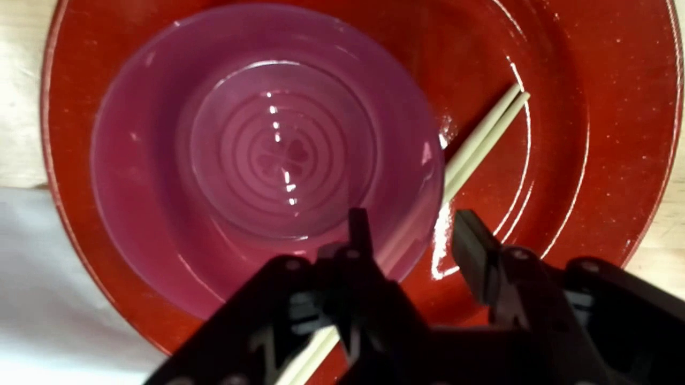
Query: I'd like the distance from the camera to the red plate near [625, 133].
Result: Somewhere near 16.1 centimetres.
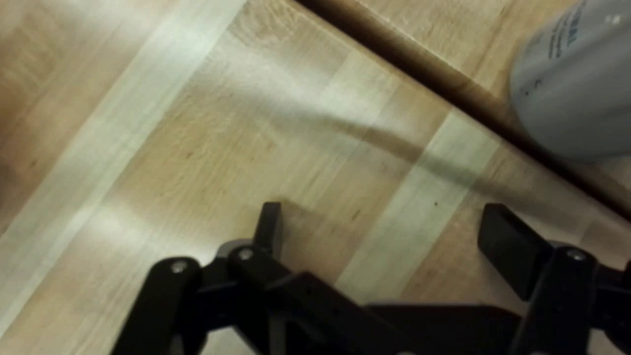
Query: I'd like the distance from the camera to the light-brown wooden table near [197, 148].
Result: Somewhere near 16.6 centimetres.
